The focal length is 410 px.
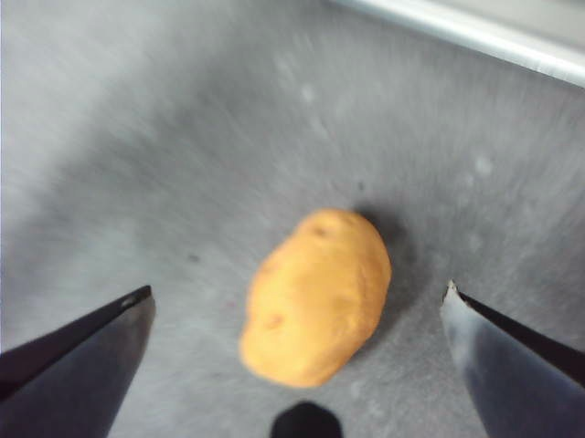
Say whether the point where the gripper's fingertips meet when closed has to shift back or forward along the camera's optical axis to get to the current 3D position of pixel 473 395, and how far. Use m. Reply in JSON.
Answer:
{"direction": "back", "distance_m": 0.019}

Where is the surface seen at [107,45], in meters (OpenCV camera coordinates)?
(-0.171, -0.154, 0.368)

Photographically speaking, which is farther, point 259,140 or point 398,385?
point 259,140

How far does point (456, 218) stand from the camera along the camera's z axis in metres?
0.23

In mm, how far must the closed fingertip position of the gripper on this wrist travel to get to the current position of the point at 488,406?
60

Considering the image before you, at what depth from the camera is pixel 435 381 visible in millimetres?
211

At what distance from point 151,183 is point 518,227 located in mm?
245

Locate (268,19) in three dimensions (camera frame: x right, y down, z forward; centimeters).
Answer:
(-2.4, -15.1, 31.4)

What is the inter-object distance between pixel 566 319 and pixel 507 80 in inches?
5.34

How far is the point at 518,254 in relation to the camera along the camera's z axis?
0.700ft

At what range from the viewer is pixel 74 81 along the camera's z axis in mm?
369

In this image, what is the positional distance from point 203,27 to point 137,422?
0.962 feet

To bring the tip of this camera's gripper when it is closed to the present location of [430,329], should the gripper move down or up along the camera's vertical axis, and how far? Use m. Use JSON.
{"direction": "down", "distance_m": 0.034}

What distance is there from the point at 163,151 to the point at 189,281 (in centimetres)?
10.5

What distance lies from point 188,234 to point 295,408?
0.435 ft

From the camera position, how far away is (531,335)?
9.9cm

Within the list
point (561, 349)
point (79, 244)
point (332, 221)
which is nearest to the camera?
point (561, 349)

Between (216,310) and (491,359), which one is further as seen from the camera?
(216,310)

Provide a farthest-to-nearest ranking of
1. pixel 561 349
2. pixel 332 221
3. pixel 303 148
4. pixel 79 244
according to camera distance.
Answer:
pixel 79 244 > pixel 303 148 > pixel 332 221 > pixel 561 349

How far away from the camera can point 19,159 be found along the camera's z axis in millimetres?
365

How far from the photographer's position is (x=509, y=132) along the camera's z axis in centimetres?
23.2

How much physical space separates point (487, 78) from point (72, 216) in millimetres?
311

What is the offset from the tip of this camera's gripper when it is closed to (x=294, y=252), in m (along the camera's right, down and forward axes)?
(-0.002, -0.009, 0.067)

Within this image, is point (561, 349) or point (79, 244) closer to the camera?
point (561, 349)

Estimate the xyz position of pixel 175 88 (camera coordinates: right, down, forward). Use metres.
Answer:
(-0.098, -0.102, 0.326)

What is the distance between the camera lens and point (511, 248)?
215 millimetres

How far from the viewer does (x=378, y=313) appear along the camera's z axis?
0.660 feet
